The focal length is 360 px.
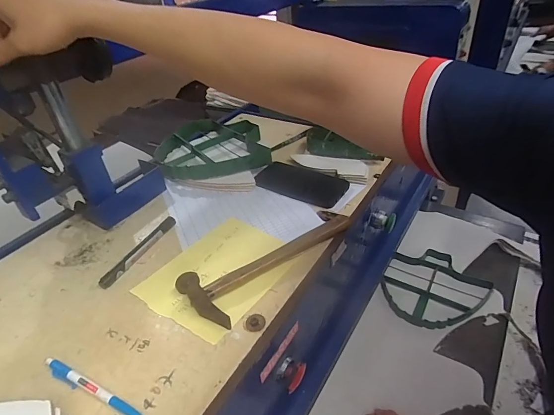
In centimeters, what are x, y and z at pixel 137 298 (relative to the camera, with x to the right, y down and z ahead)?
(-17.8, 11.6, 45.6)

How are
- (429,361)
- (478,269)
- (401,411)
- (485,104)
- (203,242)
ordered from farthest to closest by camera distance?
(478,269) → (429,361) → (401,411) → (203,242) → (485,104)

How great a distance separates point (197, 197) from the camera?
63.1 cm

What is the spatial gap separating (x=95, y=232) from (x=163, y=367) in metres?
0.290

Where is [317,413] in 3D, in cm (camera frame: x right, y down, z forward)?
(7.0, 35.7, 61.9)

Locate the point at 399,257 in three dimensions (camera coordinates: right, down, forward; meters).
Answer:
(0.300, 0.122, 0.874)

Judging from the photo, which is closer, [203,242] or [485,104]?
[485,104]

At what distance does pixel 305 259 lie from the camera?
47.7 centimetres

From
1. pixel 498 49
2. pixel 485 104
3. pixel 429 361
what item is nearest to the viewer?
pixel 485 104

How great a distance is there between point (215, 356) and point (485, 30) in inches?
59.51

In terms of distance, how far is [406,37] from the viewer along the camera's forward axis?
933 mm

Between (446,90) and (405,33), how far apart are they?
2.503 ft

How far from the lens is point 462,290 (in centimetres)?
78.8

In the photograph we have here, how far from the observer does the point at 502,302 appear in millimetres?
761

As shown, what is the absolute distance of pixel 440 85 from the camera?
278mm

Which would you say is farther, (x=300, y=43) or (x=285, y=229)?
(x=285, y=229)

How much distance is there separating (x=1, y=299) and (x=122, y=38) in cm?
37.2

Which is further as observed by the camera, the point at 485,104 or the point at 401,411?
the point at 401,411

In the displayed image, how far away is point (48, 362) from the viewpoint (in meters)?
0.390

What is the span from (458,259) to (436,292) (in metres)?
0.131

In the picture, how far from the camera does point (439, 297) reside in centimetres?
76.6

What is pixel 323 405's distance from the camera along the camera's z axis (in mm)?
626

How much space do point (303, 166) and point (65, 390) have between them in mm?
471
